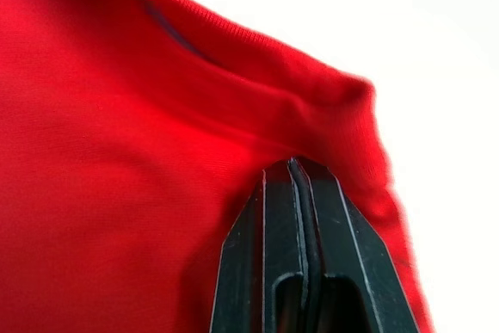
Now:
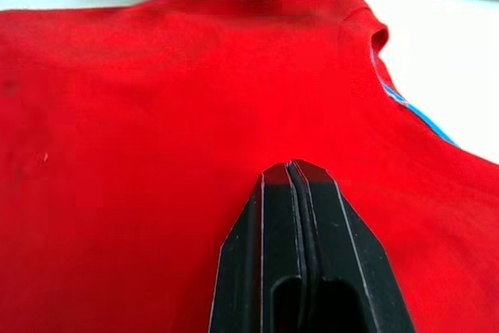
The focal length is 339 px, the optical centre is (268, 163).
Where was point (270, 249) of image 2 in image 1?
on the gripper
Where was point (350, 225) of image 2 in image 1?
on the gripper
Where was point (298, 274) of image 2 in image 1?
on the gripper
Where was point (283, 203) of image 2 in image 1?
on the gripper
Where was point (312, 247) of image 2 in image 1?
on the gripper
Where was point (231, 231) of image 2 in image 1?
on the gripper
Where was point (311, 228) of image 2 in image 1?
on the gripper
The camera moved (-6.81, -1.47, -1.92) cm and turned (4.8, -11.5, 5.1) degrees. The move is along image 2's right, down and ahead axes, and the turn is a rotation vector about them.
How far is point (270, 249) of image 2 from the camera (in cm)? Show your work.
Match in image 1: it moves with the camera, so can't triangulate
Estimated depth ≈ 5.9 cm
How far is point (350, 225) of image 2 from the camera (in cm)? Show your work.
Match in image 1: it moves with the camera, so can't triangulate
Estimated depth ≈ 6.5 cm
